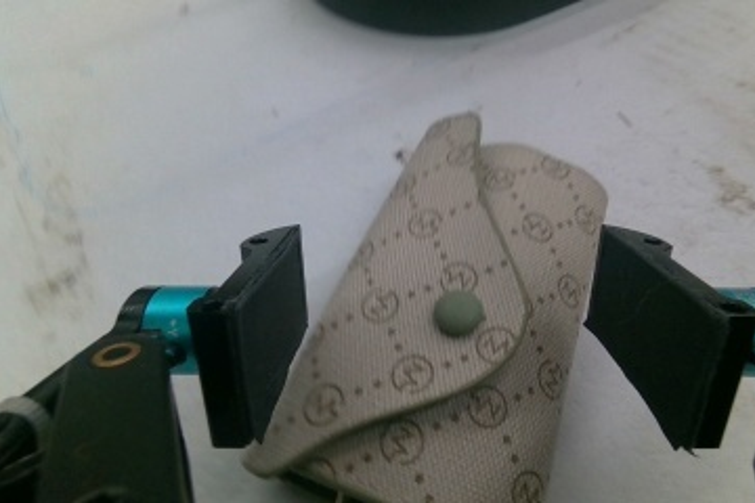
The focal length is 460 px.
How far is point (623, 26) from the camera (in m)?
0.217
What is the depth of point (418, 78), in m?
0.197
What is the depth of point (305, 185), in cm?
16.4
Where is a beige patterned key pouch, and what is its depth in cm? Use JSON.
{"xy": [416, 416], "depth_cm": 9.4}
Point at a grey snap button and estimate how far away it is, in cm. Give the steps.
Pixel: (460, 313)
Endpoints: (435, 314), (483, 314)
Span in the image = 483 − 435 = 48 px
Physical span ≈ 1.0 cm
Depth = focal length × physical span ÷ span in the image = 460 × 1.0 ÷ 48 = 9.6 cm
